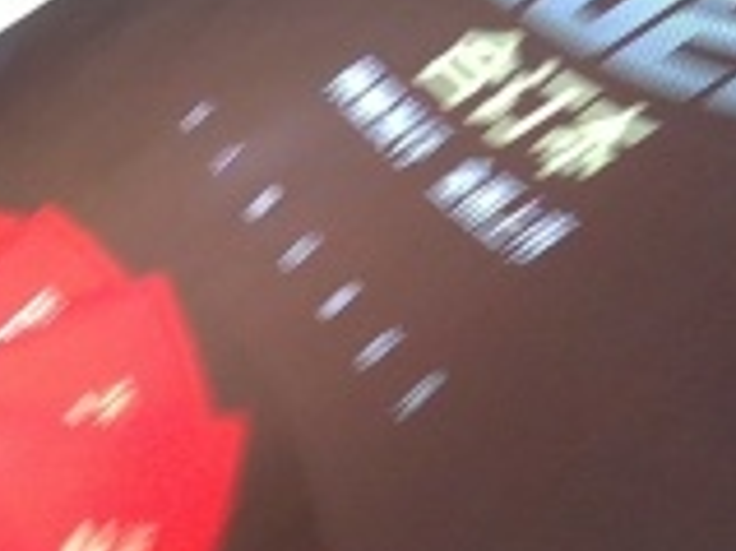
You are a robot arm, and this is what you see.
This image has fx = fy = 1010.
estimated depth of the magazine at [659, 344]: 12 centimeters
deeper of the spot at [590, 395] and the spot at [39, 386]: the spot at [39, 386]
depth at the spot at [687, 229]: 12 centimeters
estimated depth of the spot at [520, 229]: 13 centimeters
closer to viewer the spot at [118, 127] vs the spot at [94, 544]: the spot at [94, 544]
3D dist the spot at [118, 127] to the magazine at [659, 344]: 10 centimeters
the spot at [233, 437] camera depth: 12 centimeters
